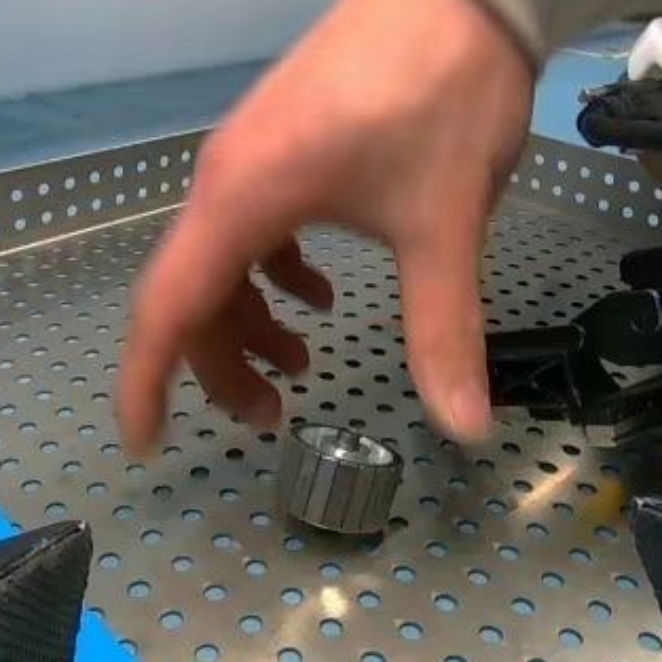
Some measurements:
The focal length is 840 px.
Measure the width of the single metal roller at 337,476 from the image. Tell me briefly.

That'd be about 3.7 centimetres.

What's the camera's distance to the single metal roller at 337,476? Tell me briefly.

I'd estimate 25.1 centimetres.

